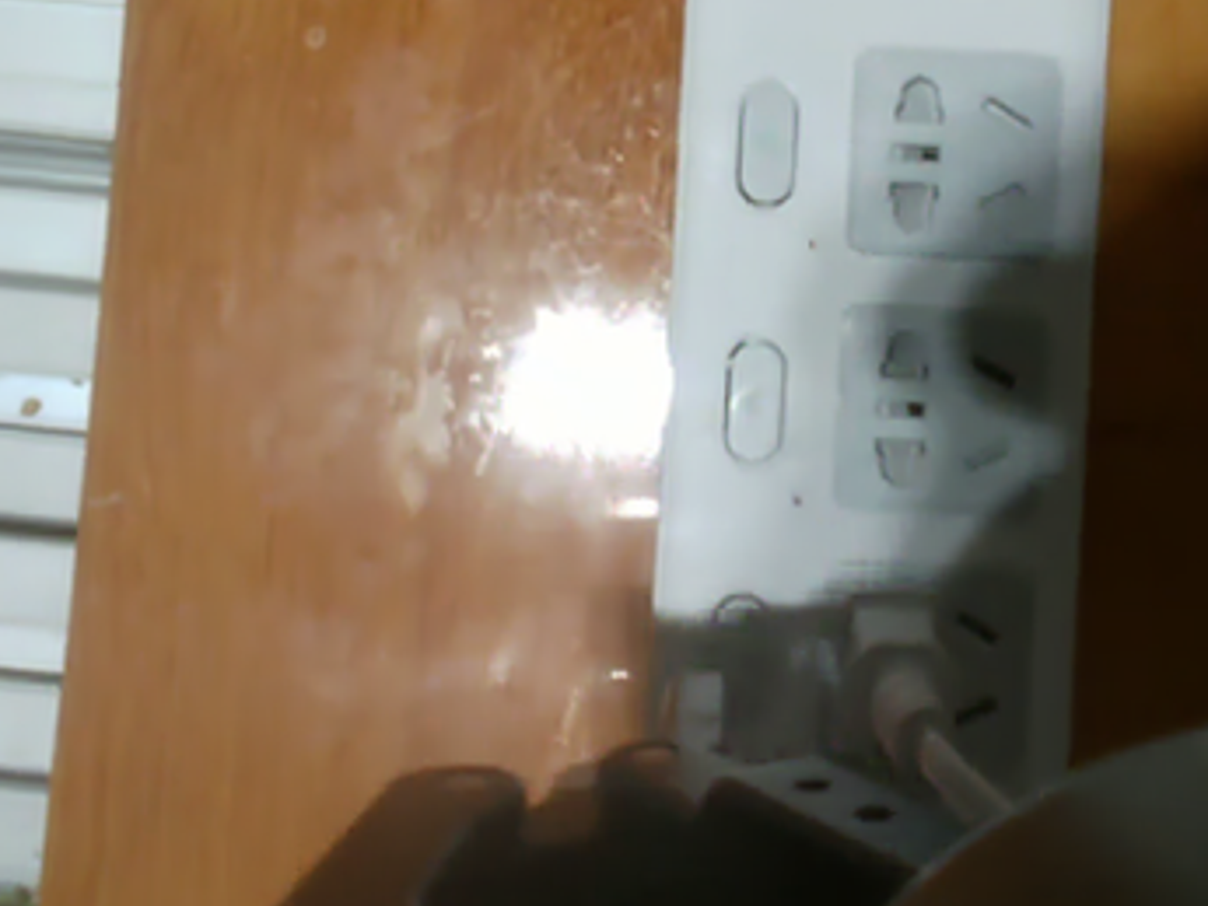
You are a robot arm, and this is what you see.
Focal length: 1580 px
How wide is the socket at pixel (954, 110), for grasping purposes? Tell me briefly. -> Best guess: 0.034 metres.
Quick one: depth of the socket at pixel (954, 110)? Tell me briefly. -> About 0.258 metres from the camera.
